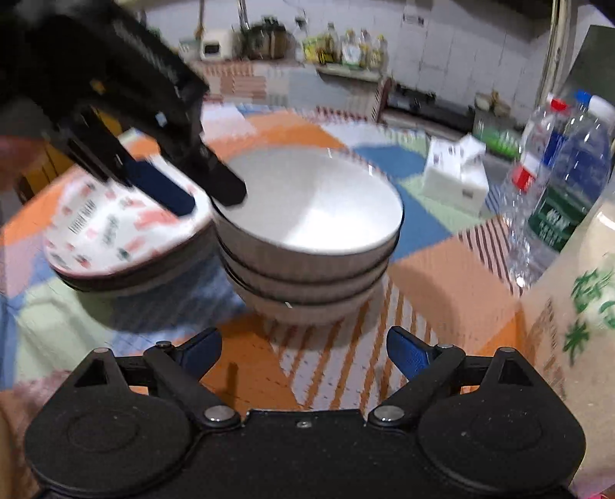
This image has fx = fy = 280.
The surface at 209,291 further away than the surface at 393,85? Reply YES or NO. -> NO
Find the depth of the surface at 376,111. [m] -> 1.152 m
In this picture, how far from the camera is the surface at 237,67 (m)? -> 1.167 m
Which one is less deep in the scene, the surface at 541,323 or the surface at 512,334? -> The surface at 541,323
